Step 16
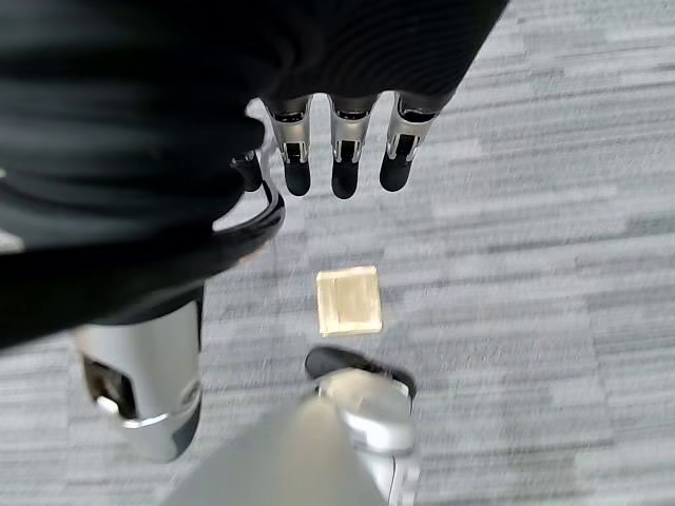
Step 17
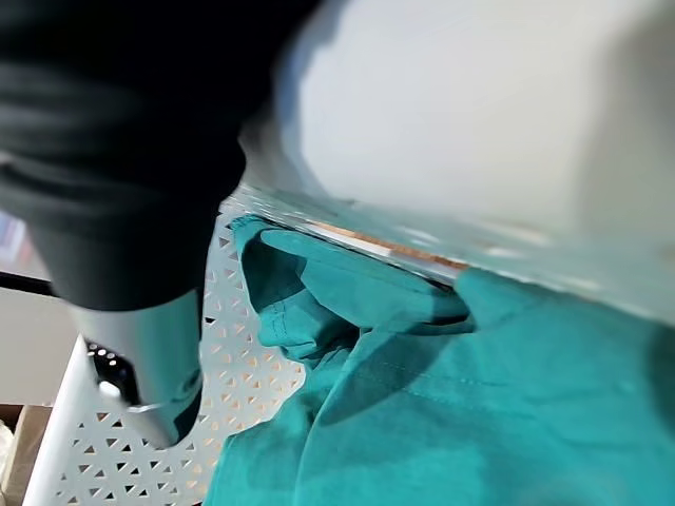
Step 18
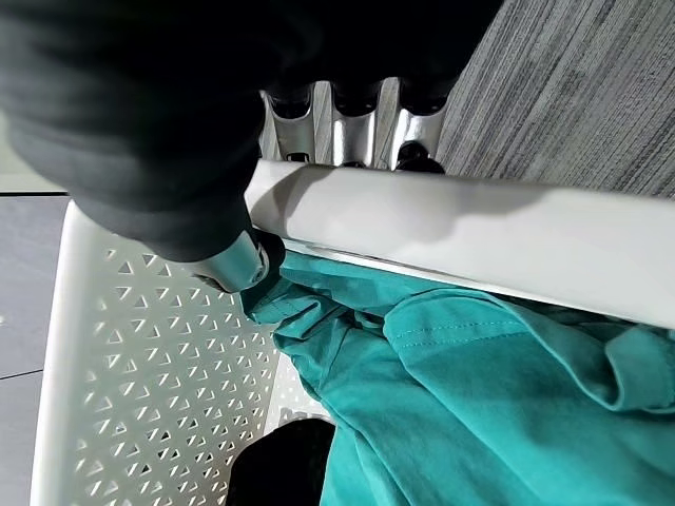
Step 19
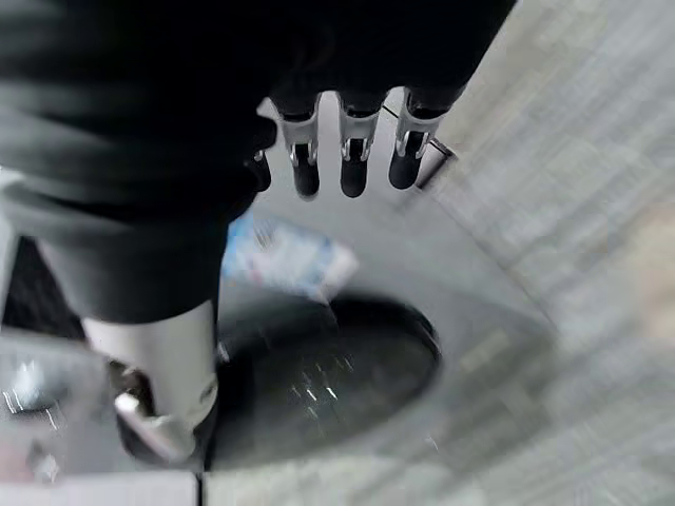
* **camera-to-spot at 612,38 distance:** 23.5 inches
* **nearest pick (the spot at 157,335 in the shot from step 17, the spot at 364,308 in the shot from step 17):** the spot at 157,335 in the shot from step 17
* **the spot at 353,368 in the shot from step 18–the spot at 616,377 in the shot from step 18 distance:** 4.2 inches
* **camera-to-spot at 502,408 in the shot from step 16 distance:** 22.5 inches
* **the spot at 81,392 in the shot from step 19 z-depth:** 10.3 inches
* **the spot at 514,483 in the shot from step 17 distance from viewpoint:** 2.8 inches
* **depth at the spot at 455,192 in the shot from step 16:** 24.9 inches
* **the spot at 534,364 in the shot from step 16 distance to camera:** 22.7 inches
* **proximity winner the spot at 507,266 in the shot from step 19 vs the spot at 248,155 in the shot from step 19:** the spot at 248,155 in the shot from step 19
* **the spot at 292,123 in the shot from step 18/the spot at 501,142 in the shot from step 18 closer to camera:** the spot at 292,123 in the shot from step 18
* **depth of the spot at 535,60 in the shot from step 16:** 26.3 inches
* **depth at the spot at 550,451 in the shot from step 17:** 2.9 inches
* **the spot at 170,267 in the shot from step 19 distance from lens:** 3.0 inches
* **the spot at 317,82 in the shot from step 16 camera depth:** 2.9 inches
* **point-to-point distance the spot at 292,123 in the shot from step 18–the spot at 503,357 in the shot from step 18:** 4.3 inches
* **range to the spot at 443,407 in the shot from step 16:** 22.8 inches
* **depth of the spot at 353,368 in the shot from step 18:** 6.9 inches
